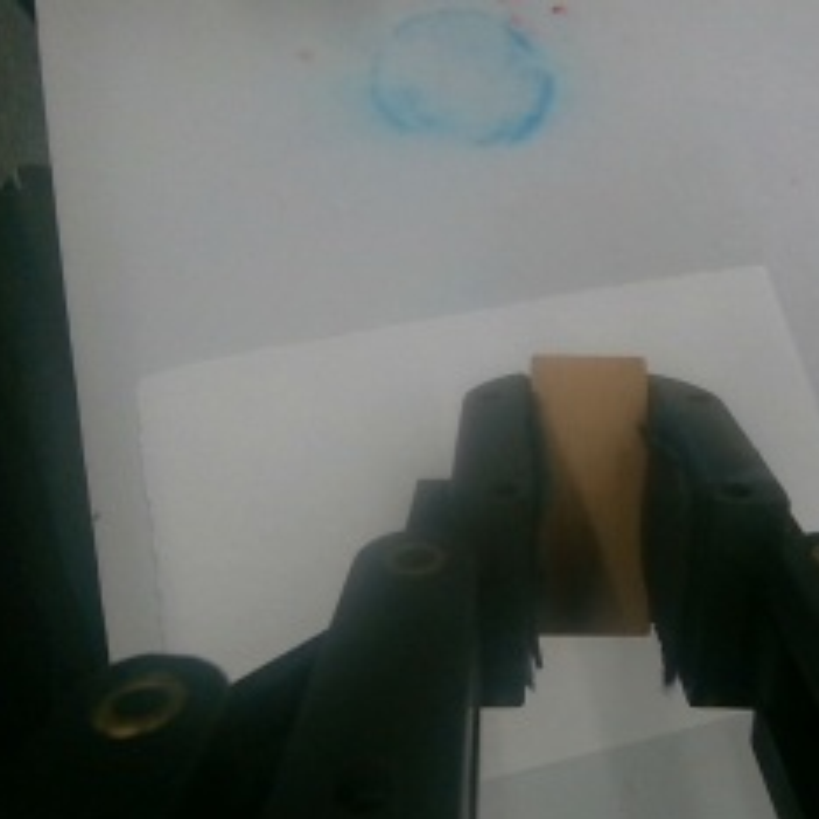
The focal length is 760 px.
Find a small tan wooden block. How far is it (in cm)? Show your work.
Pixel: (589, 390)
Endpoints: (589, 358), (593, 630)
Size in pixels = √((593 - 589)² + (630 - 358)²) = 272 px
True size ≈ 3.5 cm
Distance = focal length · true size / size in pixels = 760 · 3.5 / 272 = 9.8 cm
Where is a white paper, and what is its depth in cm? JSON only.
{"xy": [295, 432], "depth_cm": 17.0}
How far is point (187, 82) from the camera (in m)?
0.197
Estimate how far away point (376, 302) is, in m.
0.180
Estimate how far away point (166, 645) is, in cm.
15.4
